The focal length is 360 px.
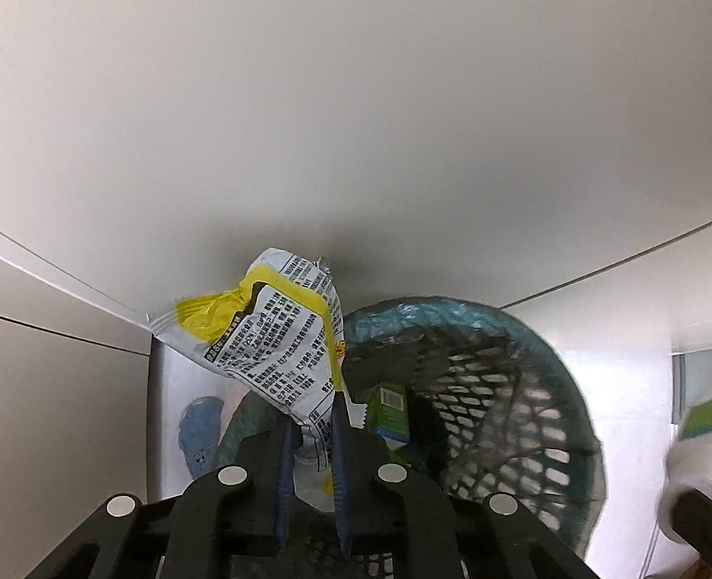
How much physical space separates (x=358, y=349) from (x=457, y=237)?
87 mm

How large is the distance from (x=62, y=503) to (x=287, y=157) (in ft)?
1.30

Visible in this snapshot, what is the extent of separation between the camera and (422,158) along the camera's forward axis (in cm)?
11.6

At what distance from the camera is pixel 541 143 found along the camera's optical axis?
0.10 meters

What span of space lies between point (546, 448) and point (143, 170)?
0.32 metres

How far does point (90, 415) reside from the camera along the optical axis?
0.32m

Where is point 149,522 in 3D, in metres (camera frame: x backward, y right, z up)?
(-0.057, -0.044, -0.051)

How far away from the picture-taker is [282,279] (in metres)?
0.13

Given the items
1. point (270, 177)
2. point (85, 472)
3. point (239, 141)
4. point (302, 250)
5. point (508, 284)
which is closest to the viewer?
point (239, 141)

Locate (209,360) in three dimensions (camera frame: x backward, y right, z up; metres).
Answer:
(-0.117, -0.051, -0.025)

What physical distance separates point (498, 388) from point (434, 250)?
0.14 meters

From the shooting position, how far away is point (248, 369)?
118 mm

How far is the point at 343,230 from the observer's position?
176mm

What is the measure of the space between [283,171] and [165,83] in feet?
0.18

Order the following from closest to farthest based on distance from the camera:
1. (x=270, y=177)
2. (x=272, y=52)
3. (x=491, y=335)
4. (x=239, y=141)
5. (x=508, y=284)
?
(x=272, y=52)
(x=239, y=141)
(x=270, y=177)
(x=491, y=335)
(x=508, y=284)

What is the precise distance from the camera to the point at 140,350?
48.3 centimetres

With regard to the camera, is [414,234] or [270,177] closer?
[270,177]

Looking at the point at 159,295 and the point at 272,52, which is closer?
the point at 272,52

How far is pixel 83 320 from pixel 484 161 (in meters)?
0.39

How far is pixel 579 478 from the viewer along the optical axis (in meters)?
0.22

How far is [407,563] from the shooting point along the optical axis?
5.1 cm

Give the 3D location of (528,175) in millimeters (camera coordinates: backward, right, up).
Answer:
(-118, 65, 43)

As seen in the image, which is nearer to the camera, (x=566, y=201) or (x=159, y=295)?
(x=566, y=201)
